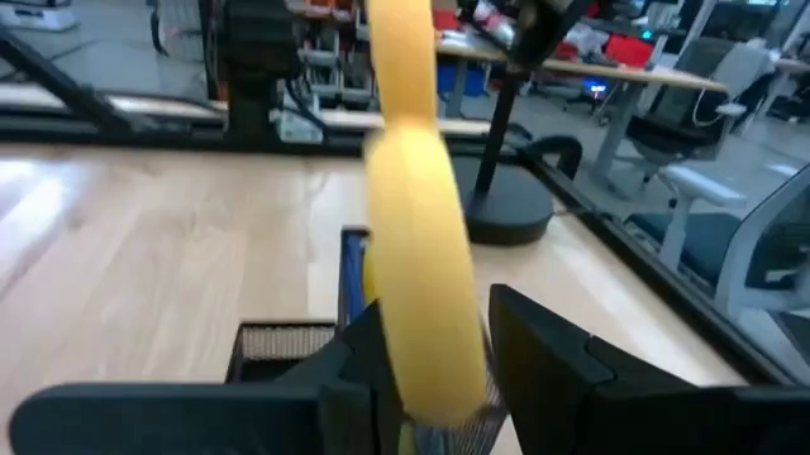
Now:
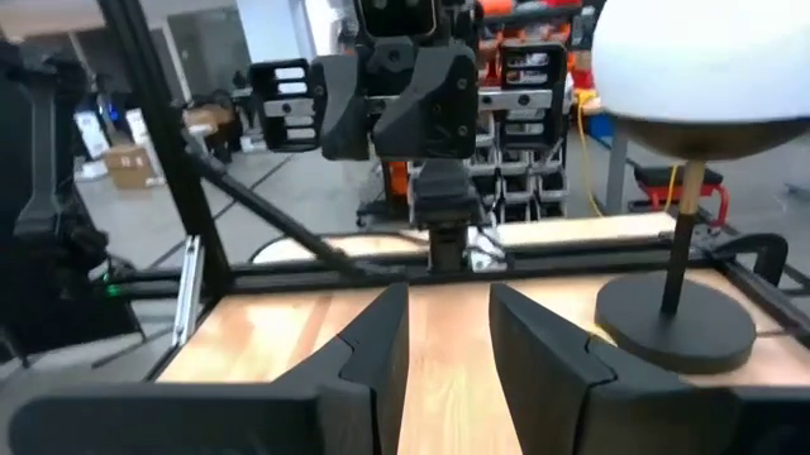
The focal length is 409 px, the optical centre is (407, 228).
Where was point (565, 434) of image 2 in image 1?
on the gripper
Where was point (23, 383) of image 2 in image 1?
out of view
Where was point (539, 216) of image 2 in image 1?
hidden
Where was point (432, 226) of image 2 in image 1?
[234, 75]
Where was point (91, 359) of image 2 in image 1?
out of view
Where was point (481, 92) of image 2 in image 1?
out of view
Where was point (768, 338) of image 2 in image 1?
[557, 216]
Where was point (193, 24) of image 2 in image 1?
out of view
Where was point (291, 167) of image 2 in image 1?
[83, 56]
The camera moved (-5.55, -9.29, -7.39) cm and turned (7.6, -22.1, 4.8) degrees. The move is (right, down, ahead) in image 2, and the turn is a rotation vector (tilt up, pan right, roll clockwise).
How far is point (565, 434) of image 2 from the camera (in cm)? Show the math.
Same point in image 1: it moves with the camera, so can't triangulate
Depth: about 6.5 cm
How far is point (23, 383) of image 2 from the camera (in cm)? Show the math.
Same point in image 1: out of view, so can't triangulate
Depth: about 181.8 cm
